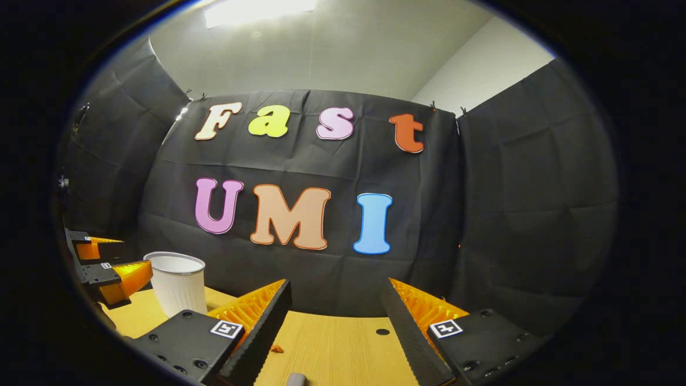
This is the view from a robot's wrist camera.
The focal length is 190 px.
In this photo, of pixel (x=437, y=266) and the bin @ (x=177, y=281), the one closer to the camera is the bin @ (x=177, y=281).
The estimated depth of the orange scrap @ (x=276, y=349) from the camera is 304 mm.
Between pixel (x=253, y=317) and pixel (x=355, y=157), the one that lies farther from the camera is pixel (x=355, y=157).
The scene depth at pixel (x=442, y=253) is 709 mm.
